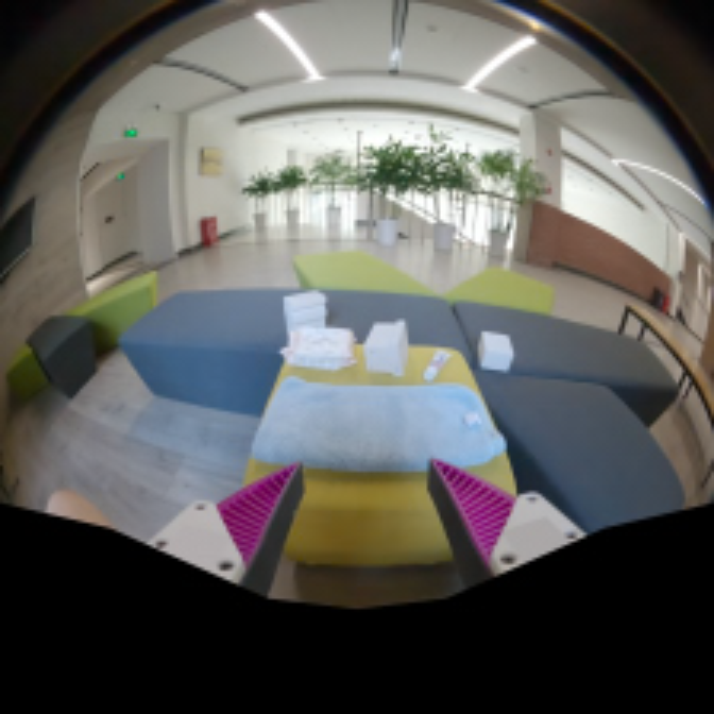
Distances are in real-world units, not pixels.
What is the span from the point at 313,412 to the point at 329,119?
7485 mm

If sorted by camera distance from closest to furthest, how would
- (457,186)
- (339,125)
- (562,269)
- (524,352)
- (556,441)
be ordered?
(556,441) < (524,352) < (457,186) < (562,269) < (339,125)

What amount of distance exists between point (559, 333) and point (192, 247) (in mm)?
5623

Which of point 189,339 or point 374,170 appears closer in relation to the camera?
point 189,339

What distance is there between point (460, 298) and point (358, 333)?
0.586m

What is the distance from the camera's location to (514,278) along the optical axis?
1470mm

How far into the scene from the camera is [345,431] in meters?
0.408

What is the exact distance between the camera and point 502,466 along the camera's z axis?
1.249ft

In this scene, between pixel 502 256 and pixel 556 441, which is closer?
pixel 556 441

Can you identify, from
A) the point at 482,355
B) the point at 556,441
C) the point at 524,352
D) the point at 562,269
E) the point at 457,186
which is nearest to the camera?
the point at 556,441

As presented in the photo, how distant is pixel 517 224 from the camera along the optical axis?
12.624 ft

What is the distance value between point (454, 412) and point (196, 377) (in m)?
0.886

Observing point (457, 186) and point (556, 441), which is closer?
point (556, 441)

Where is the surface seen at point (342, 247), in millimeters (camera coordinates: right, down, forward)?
(-225, -1656, 4005)

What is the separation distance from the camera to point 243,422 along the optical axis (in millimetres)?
1002

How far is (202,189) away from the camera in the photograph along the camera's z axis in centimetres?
409.2

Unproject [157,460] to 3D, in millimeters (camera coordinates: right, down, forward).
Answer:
(-758, 396, 794)

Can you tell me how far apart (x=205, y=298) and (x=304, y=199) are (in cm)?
564.9

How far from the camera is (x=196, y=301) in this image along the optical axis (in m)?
1.078

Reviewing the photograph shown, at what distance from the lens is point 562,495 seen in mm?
362

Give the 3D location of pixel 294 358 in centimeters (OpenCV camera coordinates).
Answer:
(-13.2, 0.5, 57.7)

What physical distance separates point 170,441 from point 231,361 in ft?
1.558

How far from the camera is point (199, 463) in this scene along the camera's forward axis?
820 millimetres
